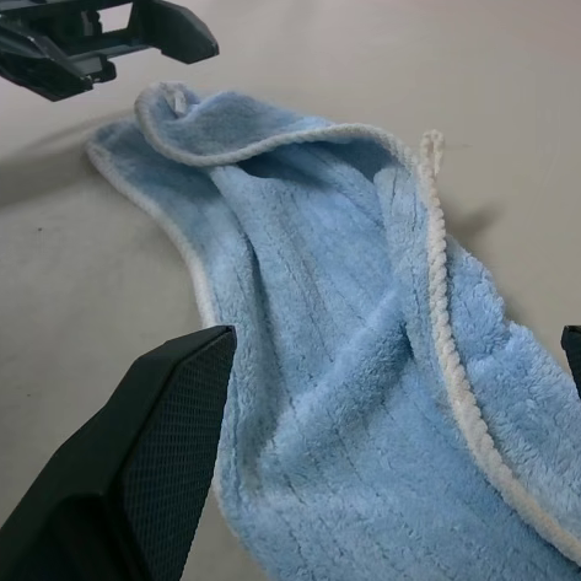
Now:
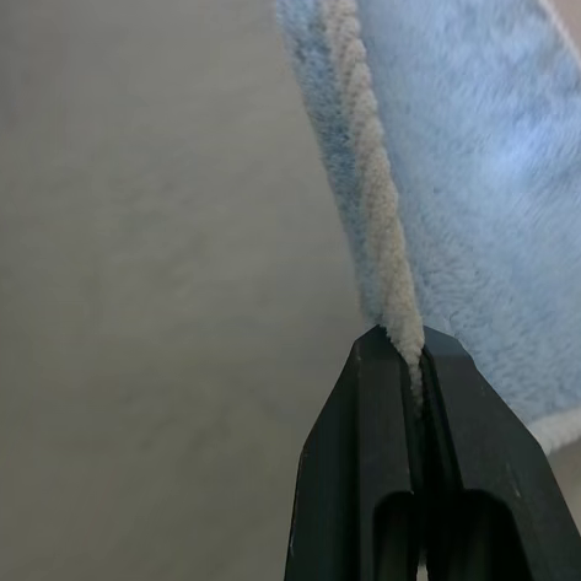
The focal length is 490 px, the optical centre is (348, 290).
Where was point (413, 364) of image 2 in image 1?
moved
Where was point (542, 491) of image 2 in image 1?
on the gripper
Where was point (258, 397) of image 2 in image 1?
out of view
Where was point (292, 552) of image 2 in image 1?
on the gripper
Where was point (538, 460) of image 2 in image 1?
on the gripper
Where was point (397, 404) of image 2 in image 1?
on the gripper
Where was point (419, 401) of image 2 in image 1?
on the gripper
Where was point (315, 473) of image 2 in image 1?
on the gripper
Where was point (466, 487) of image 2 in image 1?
on the gripper
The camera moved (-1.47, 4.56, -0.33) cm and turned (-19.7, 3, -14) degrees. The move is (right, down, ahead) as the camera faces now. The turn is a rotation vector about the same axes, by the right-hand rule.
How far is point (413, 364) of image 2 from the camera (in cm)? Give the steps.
Match in image 1: it moved, so can't triangulate
Depth by eye ≈ 7.5 cm
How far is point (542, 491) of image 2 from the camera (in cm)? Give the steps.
Match in image 1: it moves with the camera, so can't triangulate
Depth by eye ≈ 6.0 cm
